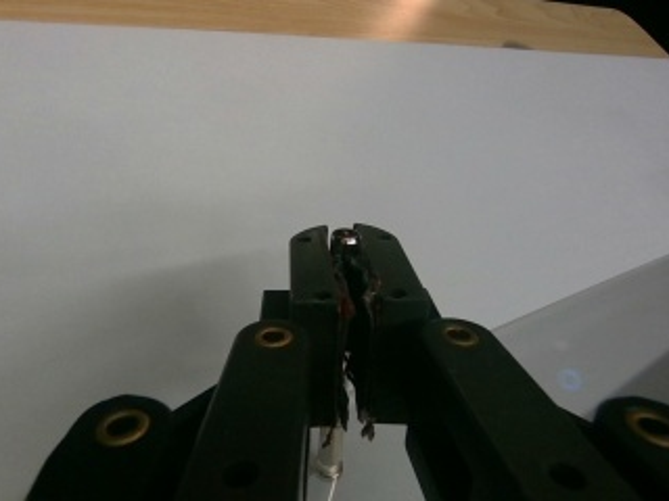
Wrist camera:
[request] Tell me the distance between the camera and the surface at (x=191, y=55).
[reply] 188 millimeters
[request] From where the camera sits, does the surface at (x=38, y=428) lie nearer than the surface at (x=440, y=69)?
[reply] Yep
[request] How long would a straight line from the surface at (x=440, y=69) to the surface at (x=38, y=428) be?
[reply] 253 millimeters
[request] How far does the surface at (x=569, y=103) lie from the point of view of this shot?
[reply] 304 millimeters
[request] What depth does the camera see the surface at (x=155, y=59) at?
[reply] 178 millimeters
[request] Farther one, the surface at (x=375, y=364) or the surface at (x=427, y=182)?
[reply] The surface at (x=427, y=182)
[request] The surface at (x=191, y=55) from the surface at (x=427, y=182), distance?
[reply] 117 millimeters
